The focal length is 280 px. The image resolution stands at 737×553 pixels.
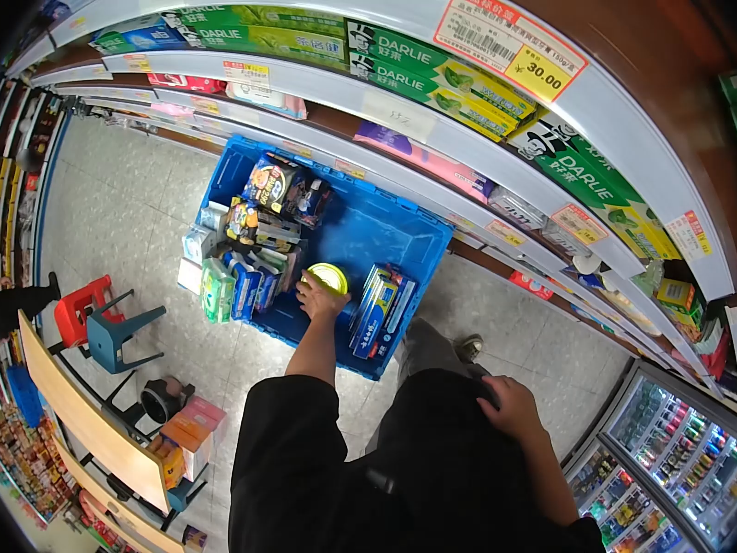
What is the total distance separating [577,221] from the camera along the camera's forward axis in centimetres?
24.0

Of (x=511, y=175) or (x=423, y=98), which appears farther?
(x=511, y=175)

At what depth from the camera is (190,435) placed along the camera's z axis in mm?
1248

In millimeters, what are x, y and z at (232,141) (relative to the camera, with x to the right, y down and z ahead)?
(-339, -334, 584)

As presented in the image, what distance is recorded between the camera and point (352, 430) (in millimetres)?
1584

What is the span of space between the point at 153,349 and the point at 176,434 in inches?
24.85

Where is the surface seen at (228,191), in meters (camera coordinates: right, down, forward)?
(-0.373, -0.226, 0.661)

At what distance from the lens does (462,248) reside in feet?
3.950

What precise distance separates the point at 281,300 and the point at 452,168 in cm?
59.8

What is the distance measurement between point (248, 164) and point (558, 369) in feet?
6.722

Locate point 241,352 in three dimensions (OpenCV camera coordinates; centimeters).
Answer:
(-76.6, 44.9, 153.0)

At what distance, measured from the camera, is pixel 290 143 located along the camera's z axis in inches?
22.21

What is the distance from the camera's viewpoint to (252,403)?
0.369 metres

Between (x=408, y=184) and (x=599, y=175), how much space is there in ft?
0.947

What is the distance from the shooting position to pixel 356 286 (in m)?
0.915

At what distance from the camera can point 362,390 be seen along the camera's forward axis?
5.060ft

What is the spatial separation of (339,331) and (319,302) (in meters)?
0.162

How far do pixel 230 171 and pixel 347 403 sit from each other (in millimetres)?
1427

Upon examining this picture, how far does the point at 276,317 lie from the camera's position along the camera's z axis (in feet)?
2.515
